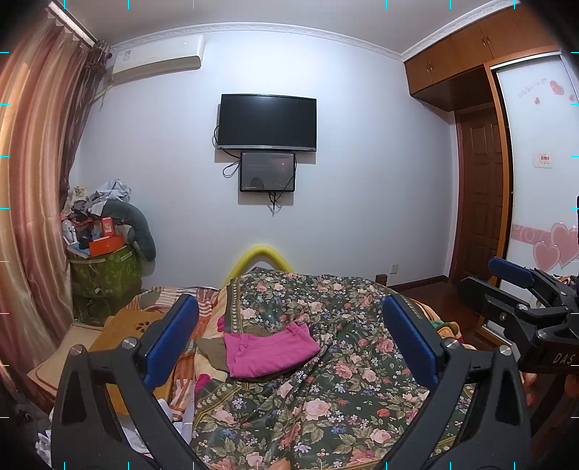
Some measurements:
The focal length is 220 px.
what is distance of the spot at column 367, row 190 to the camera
It's about 1.82 m away.
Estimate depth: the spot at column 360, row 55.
Roughly 1.58 m.
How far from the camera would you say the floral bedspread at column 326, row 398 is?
About 0.35 m.
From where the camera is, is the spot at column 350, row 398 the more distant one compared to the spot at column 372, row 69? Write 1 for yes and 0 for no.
0
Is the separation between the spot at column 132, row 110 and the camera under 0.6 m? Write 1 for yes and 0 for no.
0
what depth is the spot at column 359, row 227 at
Approximately 1.87 m.
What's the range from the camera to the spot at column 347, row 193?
About 1.79 m from the camera.
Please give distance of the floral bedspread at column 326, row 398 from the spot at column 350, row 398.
Looks like 0.05 m.
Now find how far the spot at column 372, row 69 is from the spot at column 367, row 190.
It's about 1.25 m.
